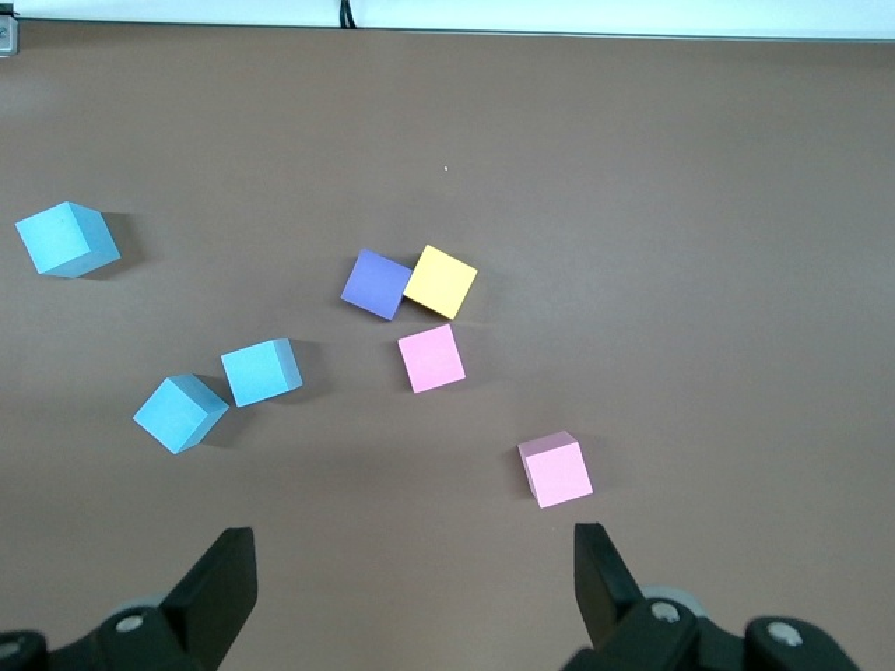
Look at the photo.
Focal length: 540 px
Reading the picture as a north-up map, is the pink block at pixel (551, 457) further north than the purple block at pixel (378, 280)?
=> no
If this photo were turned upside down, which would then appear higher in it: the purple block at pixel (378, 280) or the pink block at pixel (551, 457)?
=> the pink block
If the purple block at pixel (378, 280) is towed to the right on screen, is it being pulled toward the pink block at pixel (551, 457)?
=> yes
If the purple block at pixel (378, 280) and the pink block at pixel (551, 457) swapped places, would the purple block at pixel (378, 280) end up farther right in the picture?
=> yes
